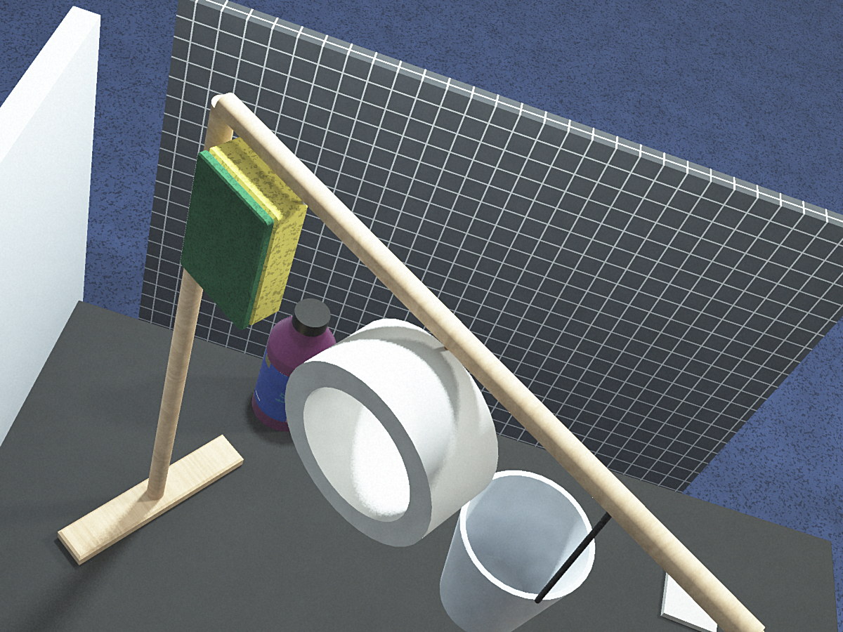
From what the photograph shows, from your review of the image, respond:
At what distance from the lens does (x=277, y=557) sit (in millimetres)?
905

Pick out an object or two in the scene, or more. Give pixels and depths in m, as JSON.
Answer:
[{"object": "bottle", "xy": [288, 354], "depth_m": 0.907}]

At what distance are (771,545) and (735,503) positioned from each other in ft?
3.79

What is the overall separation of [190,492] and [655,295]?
23.65 inches

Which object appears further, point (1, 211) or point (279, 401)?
point (279, 401)

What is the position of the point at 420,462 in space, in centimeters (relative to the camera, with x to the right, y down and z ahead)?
(0.0, 6.7, 50.5)

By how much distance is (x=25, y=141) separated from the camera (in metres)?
0.71

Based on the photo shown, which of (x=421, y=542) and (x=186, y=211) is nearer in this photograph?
(x=421, y=542)

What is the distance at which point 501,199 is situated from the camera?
119.3 centimetres

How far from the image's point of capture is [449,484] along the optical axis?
1.704 ft

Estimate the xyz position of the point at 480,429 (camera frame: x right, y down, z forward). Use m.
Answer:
(0.028, 0.055, 0.528)

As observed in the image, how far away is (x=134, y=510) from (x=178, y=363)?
19.4cm

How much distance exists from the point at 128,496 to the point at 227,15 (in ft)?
1.59

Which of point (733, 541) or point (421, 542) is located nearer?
point (421, 542)

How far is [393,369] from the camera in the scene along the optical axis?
1.701ft

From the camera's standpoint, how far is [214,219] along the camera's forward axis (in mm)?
587

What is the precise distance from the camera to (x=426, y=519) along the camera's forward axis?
0.52 metres

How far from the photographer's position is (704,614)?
0.97m
